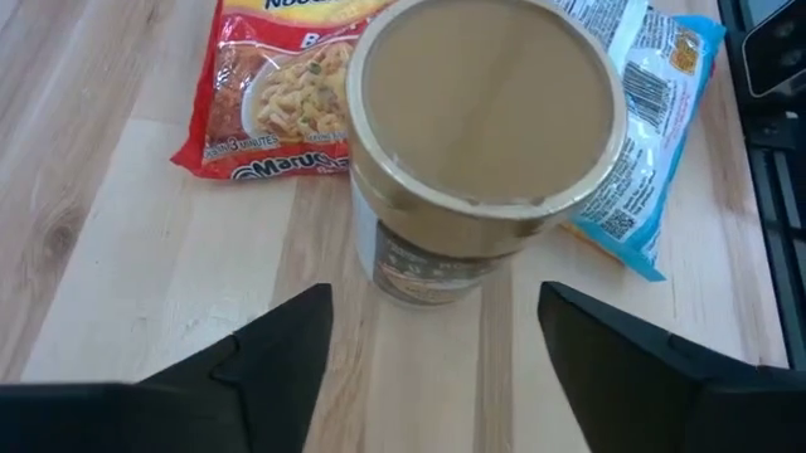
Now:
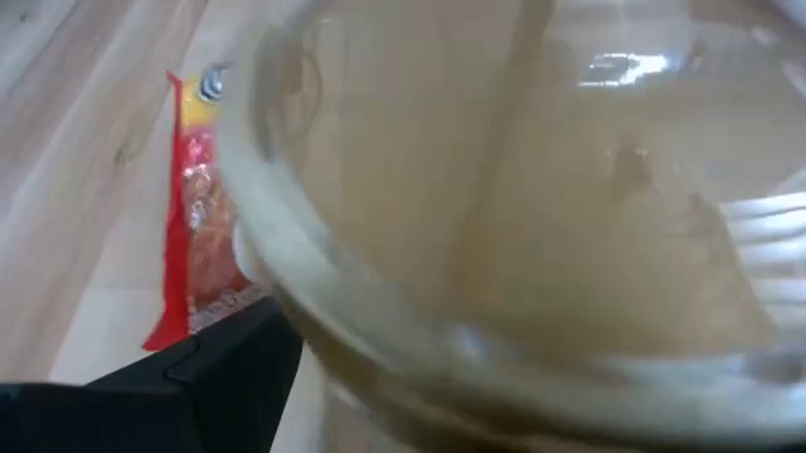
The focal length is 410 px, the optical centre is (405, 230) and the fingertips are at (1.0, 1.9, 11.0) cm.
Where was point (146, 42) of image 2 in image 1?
out of view
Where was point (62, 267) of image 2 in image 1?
[110, 100]
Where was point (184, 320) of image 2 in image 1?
[201, 149]
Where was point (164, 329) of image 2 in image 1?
[188, 151]
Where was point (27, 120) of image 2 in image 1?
out of view
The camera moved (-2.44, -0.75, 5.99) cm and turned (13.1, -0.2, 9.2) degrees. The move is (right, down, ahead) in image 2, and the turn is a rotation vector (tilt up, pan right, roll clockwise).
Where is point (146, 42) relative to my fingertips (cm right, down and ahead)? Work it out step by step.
Same point in image 1: out of view, so can't triangulate
Depth: about 22.9 cm
Right of the camera: about -14.7 cm
Down from the camera: about -10.7 cm
Offset = (right, down, depth) - fingertips = (-14.7, -10.7, 22.9) - (1.0, 1.9, 11.0) = (-15.7, -12.6, 11.9) cm
If I closed now, would that point be between the fingertips? no
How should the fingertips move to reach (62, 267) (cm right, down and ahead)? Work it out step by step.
Same point in image 1: (110, 100)
Lens distortion: small
Corrected for the turn = (110, 100) rotated by (-13.1, 0.2, -9.2) degrees = (112, 244)
Parallax in x = 112 - 62 = 50 px
Pixels from centre = 112 - 405 = -293 px
Depth = (focal length * move right - pixels from centre * move ahead) / parallax = (410 * (-2.44) - (-293) * 5.99) / 50 = (-1000.4 - (-1755.07)) / 50 = 754.67 / 50 = 15.1 cm
Right of the camera: about -12.8 cm
Down from the camera: about 1.4 cm
Offset = (right, down, depth) - fingertips = (-12.8, 1.4, 15.1) - (1.0, 1.9, 11.0) = (-13.8, -0.5, 4.1) cm
If I closed now, would that point be between the fingertips? no
